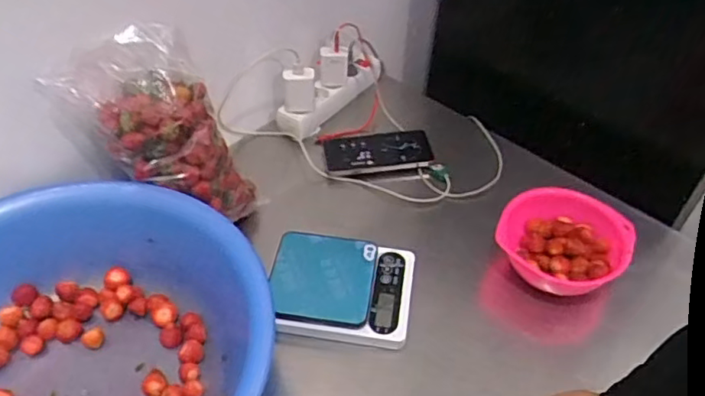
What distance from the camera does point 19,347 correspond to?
2.193 feet

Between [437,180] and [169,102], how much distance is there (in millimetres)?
409

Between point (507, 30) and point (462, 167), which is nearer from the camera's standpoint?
point (462, 167)

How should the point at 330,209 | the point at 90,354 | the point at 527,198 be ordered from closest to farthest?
the point at 90,354, the point at 527,198, the point at 330,209

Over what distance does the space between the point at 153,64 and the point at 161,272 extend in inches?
9.85

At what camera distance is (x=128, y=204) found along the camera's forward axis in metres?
0.693

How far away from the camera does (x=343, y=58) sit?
3.168 ft

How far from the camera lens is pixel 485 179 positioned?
0.897 metres

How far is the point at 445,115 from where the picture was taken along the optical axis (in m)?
0.981

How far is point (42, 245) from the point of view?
0.694 meters

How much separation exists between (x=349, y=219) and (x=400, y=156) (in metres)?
0.135

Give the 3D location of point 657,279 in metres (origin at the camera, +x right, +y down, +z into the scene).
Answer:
(0.401, 0.107, 0.785)

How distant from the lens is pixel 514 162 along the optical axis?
926mm

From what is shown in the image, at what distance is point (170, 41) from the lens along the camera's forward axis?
696 mm

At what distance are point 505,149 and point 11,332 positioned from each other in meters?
0.722

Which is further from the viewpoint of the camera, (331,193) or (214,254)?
(331,193)

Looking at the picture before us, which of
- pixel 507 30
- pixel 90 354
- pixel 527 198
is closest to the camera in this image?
pixel 90 354

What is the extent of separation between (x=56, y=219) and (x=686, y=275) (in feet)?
2.550

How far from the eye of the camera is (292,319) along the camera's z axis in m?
0.690

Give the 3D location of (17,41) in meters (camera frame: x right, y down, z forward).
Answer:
(-0.352, -0.164, 0.626)

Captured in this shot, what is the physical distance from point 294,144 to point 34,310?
0.437 meters

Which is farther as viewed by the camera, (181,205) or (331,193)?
(331,193)

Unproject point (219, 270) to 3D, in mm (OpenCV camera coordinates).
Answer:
(-149, 81, 668)
